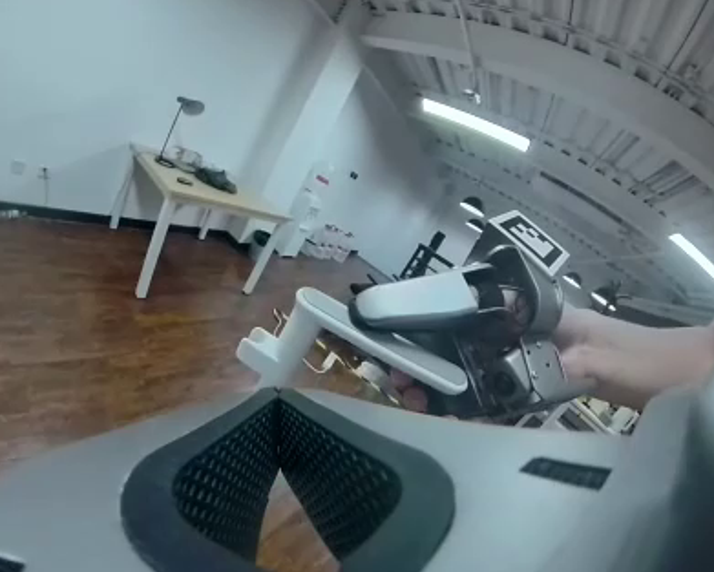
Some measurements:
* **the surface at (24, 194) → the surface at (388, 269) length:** 6.596 metres.
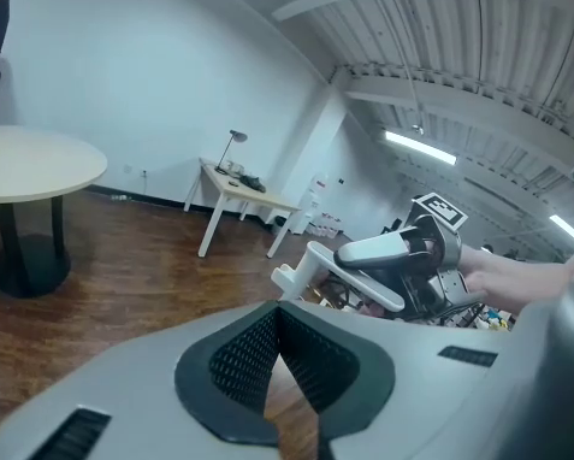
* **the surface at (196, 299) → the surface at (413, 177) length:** 6.558 metres.
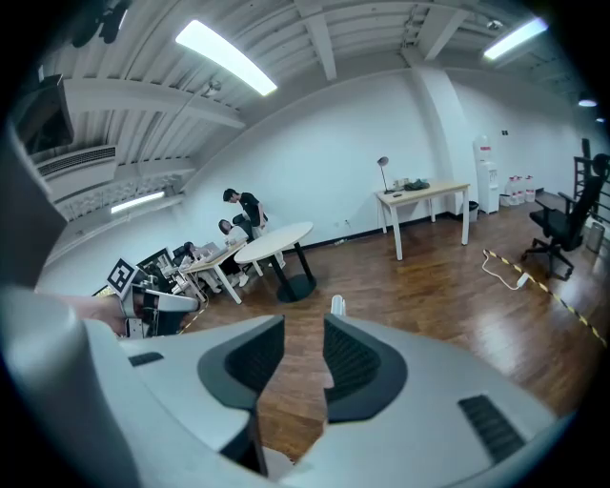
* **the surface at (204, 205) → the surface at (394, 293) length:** 4.214 metres.
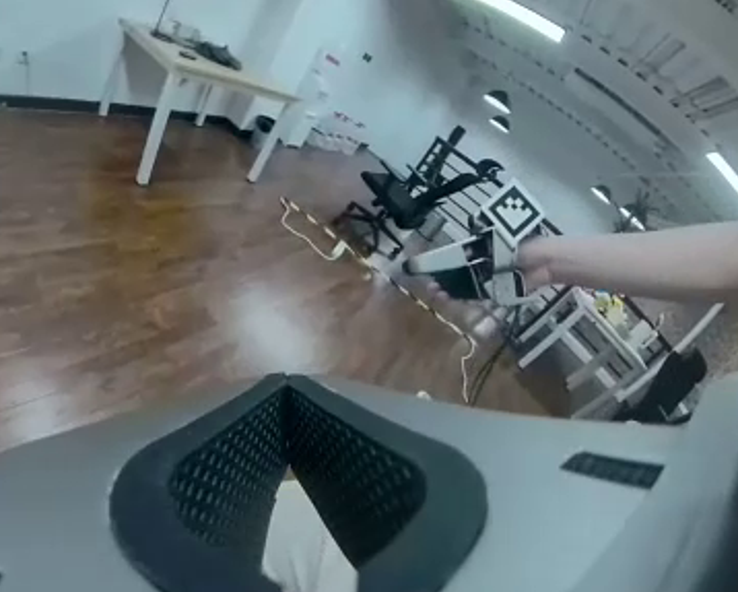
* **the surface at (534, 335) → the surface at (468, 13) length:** 5.134 metres.
